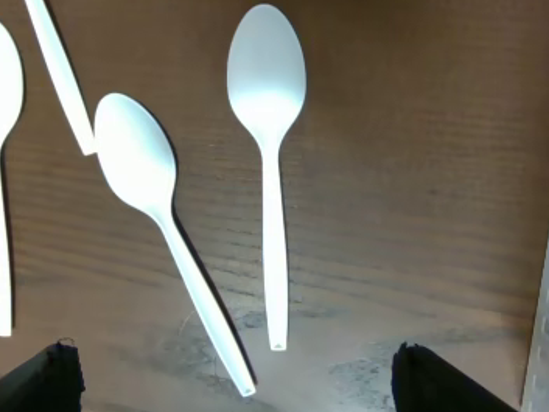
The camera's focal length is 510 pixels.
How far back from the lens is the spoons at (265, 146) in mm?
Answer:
around 246 mm
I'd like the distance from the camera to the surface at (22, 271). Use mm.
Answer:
around 264 mm
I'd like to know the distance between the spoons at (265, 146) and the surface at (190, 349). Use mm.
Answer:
around 113 mm
